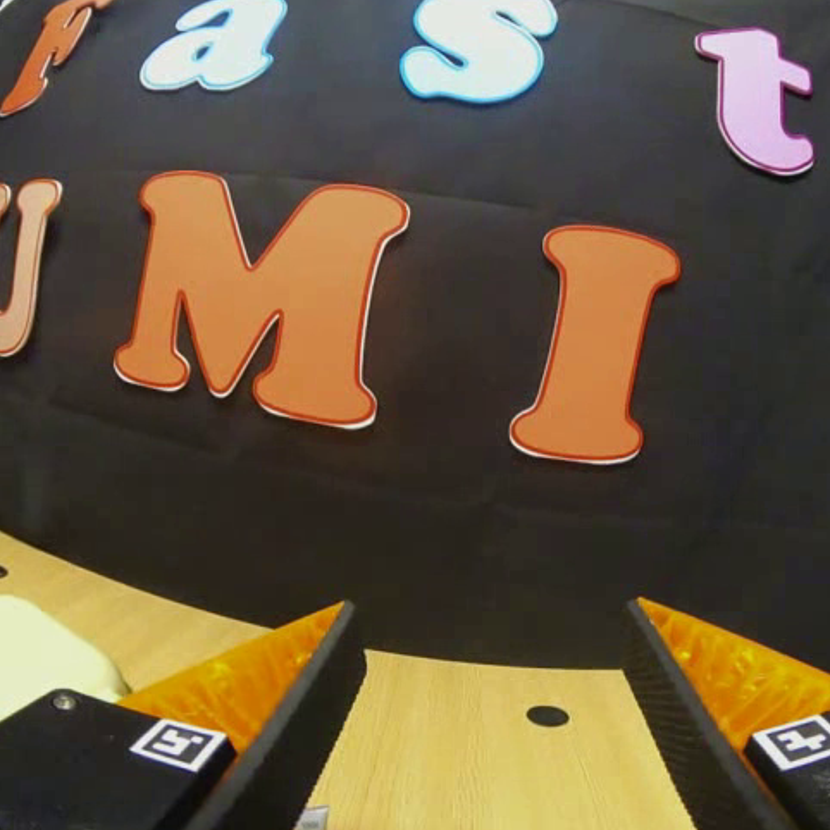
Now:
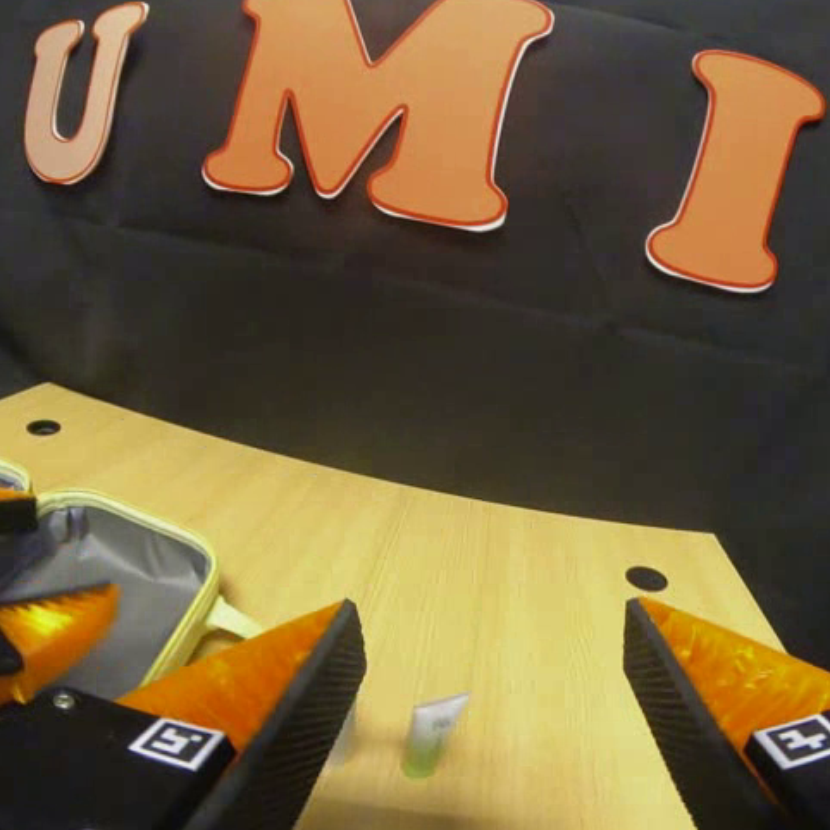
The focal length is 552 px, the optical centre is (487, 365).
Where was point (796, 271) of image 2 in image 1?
[664, 434]
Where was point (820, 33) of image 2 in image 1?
[676, 183]
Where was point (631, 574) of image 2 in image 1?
[532, 712]
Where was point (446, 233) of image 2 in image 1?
[326, 430]
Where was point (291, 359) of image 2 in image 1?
[202, 535]
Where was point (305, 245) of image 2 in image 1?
[206, 437]
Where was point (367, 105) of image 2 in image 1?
[248, 309]
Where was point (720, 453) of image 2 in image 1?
[609, 607]
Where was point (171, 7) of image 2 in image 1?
[82, 188]
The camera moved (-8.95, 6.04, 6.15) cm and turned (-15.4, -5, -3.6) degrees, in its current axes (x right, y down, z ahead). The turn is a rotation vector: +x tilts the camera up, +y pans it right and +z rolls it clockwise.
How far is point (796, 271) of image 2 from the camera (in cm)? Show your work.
Same point in image 1: (664, 434)
Lens distortion: too large to triangulate
Depth by eye ≈ 55.4 cm
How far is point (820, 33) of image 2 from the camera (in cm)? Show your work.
Same point in image 1: (676, 183)
Lens distortion: too large to triangulate
Depth by eye ≈ 45.4 cm
